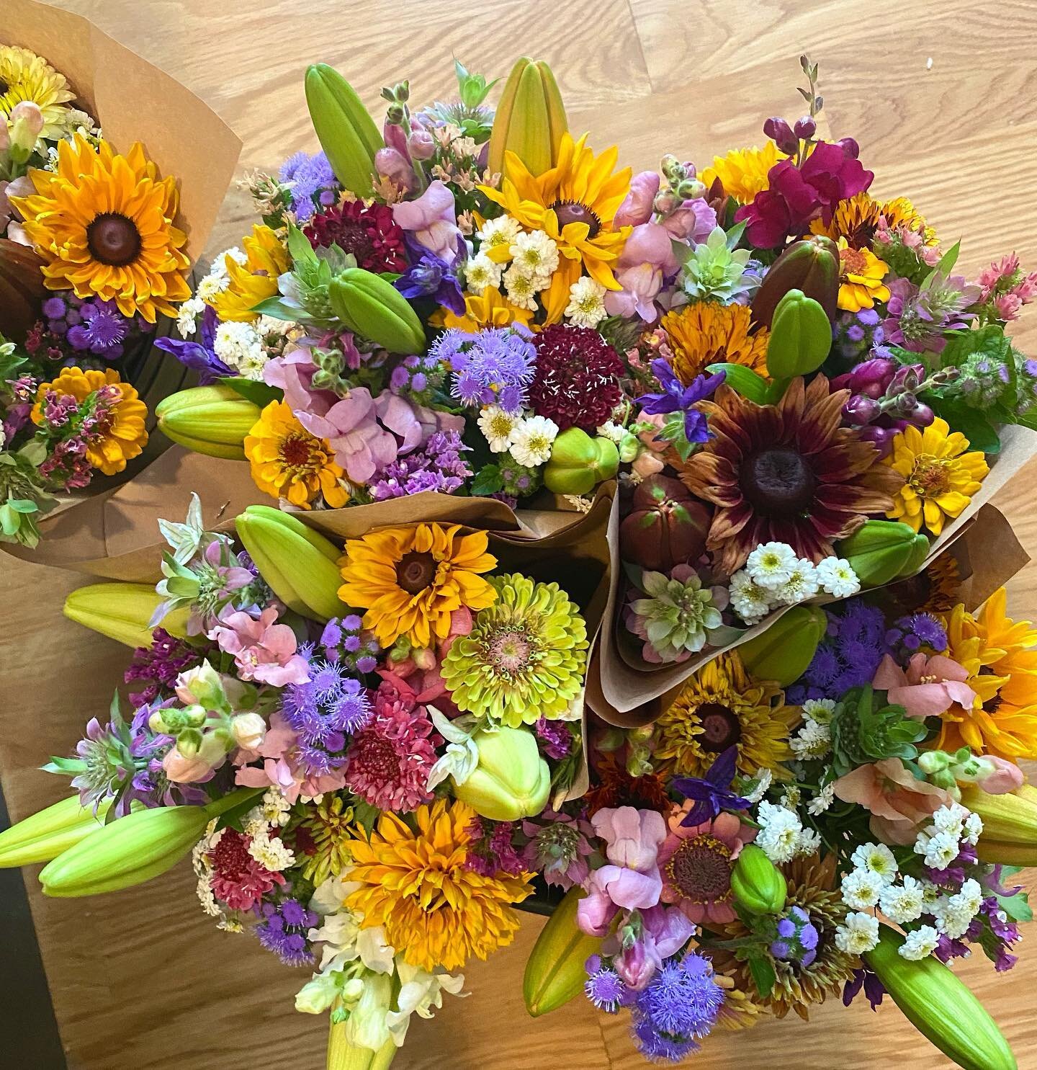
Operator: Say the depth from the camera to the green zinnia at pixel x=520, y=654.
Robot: About 0.588 m from the camera.
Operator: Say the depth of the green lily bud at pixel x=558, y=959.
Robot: About 0.627 m from the camera.
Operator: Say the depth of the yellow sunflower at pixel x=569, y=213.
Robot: About 0.621 m from the camera.
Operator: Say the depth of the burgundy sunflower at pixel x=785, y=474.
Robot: About 0.577 m from the camera.
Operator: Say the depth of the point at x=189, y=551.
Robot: About 0.572 m from the camera.
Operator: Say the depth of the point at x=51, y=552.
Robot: About 0.703 m from the camera.
